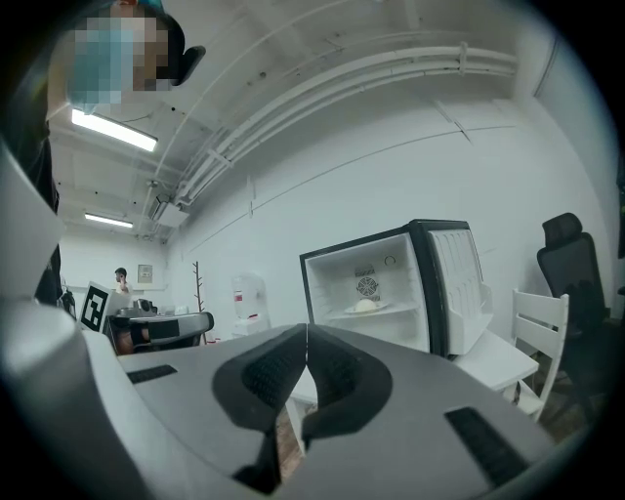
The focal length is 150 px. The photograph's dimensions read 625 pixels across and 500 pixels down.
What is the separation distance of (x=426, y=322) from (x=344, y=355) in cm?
45.3

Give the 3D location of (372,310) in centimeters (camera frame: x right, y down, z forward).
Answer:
(21.6, 20.4, 46.4)

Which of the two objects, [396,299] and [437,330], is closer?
[437,330]

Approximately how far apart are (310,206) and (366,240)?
39.34 inches

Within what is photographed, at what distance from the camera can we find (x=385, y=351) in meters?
0.069

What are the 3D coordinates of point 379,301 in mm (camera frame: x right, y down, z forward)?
(306, 222, 593)

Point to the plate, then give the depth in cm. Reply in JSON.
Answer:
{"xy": [379, 307], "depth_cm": 47.7}

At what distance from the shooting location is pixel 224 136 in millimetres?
1310

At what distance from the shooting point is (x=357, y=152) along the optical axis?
1.192 m

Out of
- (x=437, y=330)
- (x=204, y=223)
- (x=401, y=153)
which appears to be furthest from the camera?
(x=204, y=223)

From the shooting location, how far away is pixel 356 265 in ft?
2.173

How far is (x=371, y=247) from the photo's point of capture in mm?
491

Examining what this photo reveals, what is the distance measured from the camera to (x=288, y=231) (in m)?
1.441

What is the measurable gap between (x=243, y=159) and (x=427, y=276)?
2644 millimetres

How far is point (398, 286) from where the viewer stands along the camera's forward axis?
563 mm

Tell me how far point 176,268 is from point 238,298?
10.242 feet

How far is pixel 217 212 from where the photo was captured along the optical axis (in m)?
2.165
